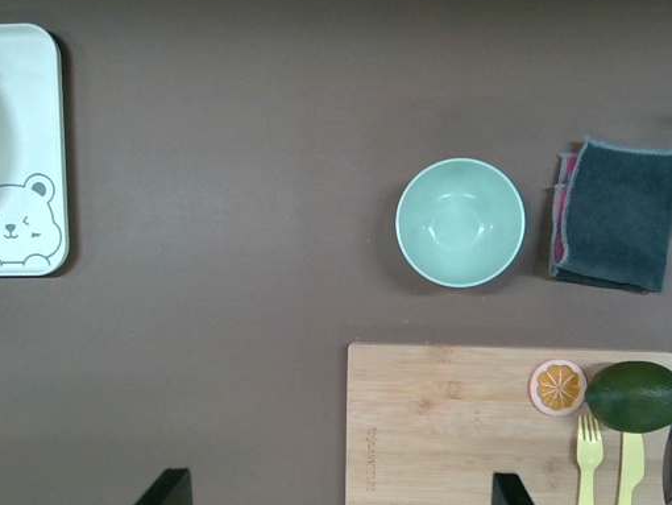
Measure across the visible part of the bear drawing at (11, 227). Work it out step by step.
Actual size ~ 8.5 cm
Edges: (11, 185), (11, 263)
Size in the image = 263 - 185 = 78 px
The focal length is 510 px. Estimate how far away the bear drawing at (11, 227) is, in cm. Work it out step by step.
Distance from the camera = focal length * actual size / size in the image = 510 * 8.5 / 78 = 55.6 cm
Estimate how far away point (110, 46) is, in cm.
54.3
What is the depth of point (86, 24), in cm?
54.3
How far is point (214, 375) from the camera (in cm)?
55.4
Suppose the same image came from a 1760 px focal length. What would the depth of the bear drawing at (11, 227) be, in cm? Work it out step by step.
Distance from the camera = focal length * actual size / size in the image = 1760 * 8.5 / 78 = 191.8 cm
